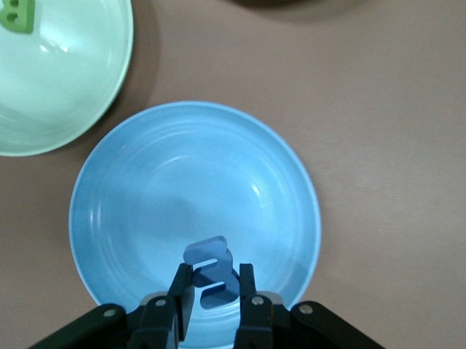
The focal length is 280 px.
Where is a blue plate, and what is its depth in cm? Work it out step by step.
Position in the image: (190, 172)
Edges: (70, 209), (317, 201)
Span in the image = √((317 − 70)² + (209 − 201)²) = 247 px
Physical span ≈ 20.0 cm
Distance = focal length × physical span / span in the image = 280 × 20.0 / 247 = 22.7 cm
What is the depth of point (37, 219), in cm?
26.1
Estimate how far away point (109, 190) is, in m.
0.24
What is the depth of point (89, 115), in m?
0.24
